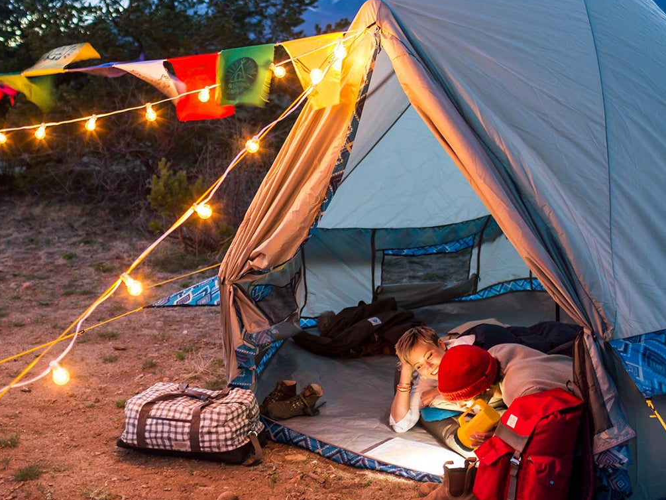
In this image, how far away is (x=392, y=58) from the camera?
3.50 metres

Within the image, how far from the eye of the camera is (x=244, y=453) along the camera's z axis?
12.1ft

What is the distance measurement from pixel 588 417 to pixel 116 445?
8.04 feet

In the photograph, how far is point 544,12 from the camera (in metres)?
3.77

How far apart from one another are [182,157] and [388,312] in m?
6.56

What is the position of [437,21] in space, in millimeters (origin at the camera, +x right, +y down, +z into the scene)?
(523, -1143, 3642)

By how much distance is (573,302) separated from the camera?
115 inches

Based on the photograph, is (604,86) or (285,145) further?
(285,145)

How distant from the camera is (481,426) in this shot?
3305 millimetres

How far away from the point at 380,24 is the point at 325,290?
260cm

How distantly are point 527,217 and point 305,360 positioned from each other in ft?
7.14

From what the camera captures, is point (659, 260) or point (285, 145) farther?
point (285, 145)

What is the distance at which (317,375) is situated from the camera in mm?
4608

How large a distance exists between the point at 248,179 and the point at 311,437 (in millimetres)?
6097

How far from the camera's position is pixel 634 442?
2.91m

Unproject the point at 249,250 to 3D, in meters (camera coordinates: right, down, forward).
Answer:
(-0.47, 0.00, 4.12)

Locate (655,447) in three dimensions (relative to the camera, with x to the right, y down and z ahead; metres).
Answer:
(1.34, 0.82, 2.93)

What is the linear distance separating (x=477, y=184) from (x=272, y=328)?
1.64 m

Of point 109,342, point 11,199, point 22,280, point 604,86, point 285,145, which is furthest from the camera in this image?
point 11,199

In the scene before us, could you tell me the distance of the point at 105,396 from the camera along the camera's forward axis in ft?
15.3

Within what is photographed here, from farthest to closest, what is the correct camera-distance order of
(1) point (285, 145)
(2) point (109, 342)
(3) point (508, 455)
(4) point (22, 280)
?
(4) point (22, 280) → (2) point (109, 342) → (1) point (285, 145) → (3) point (508, 455)

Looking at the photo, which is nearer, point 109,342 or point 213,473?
point 213,473

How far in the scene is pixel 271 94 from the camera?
408 inches
